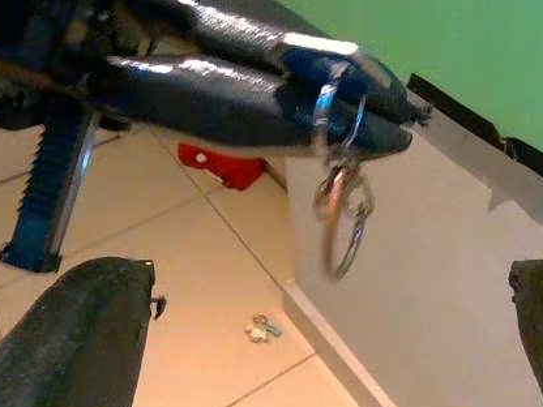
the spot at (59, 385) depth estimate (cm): 6.3
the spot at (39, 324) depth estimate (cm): 7.1
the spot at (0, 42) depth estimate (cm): 11.3
